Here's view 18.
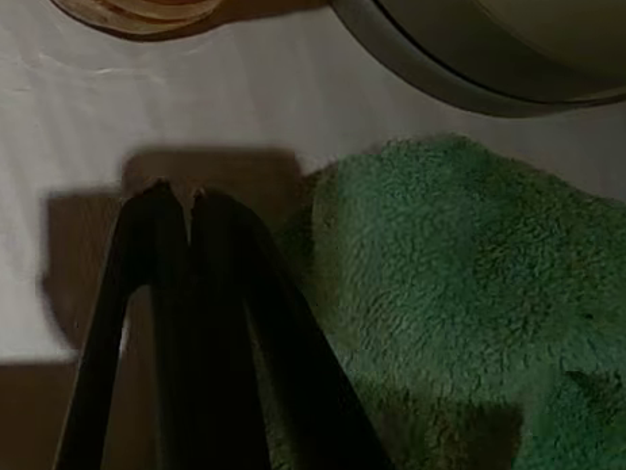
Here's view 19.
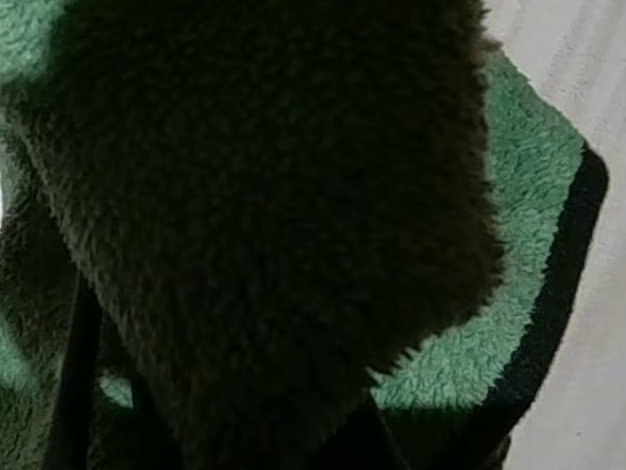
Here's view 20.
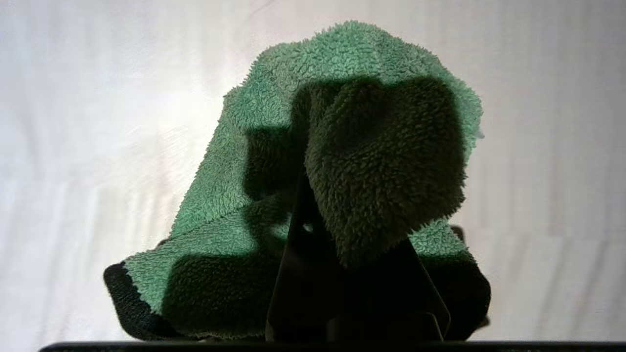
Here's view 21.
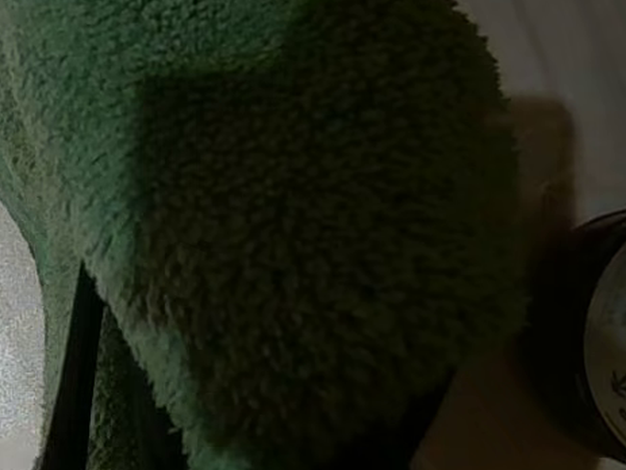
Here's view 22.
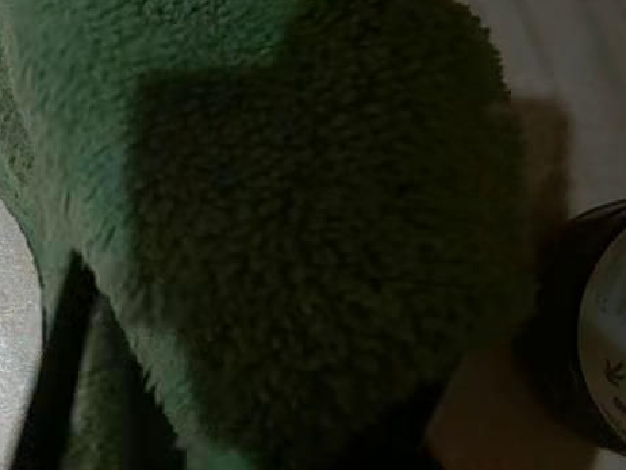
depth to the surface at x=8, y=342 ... 226 millimetres.
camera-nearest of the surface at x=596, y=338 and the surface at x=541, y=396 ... The surface at x=596, y=338.
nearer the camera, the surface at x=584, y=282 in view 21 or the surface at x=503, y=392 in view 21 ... The surface at x=584, y=282 in view 21.
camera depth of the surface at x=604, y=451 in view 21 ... 238 millimetres.
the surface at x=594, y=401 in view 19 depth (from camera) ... 231 millimetres.
